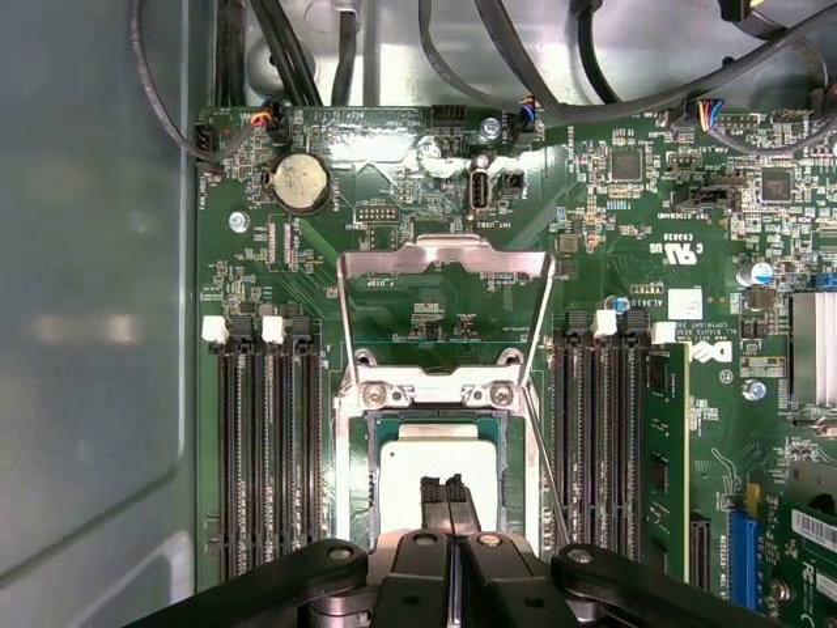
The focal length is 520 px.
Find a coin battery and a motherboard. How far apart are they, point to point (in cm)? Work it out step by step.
Coin battery: pixel (300, 182), depth ≈ 19.0 cm
Motherboard: pixel (432, 198), depth ≈ 19.7 cm
Gap in the image plane ≈ 4.9 cm
Depth gap = 19.7 − 19.0 = 0.7 cm
Total distance = √(gap in the image plane² + depth gap²) = √(4.9² + 0.7²) = 4.9 cm
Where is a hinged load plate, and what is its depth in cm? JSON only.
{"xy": [444, 259], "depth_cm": 14.4}
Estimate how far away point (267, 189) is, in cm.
18.9
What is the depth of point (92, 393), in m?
0.135
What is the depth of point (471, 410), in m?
0.192
